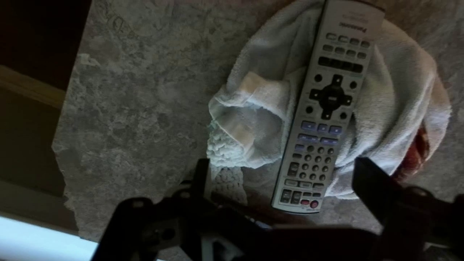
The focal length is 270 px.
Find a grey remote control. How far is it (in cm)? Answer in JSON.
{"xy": [323, 120], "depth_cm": 23.2}
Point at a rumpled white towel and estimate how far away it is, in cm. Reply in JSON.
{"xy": [389, 86], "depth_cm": 23.5}
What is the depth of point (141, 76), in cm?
25.8
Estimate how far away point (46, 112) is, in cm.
69.6
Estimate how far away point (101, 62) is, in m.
0.249
